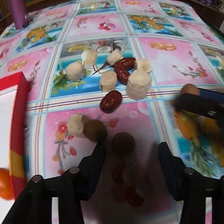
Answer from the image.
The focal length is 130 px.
- Give your best guess for how wide the red date at pixel (110, 101) is. A rough figure will do.
- ~2 cm.
- real length of the red date at pixel (110, 101)? A rough figure will do.
- ~3 cm.
- Which of these is closer to the viewer: the red date at pixel (110, 101) or the pale banana chunk at pixel (75, 126)?
- The pale banana chunk.
- distance from camera to the red tray at pixel (17, 104)? A rough figure will do.
- ~11 cm.
- Based on this photo, what's the distance between the red tray at pixel (17, 104) and the red date at pixel (110, 101)? A rough figure will do.
- ~11 cm.
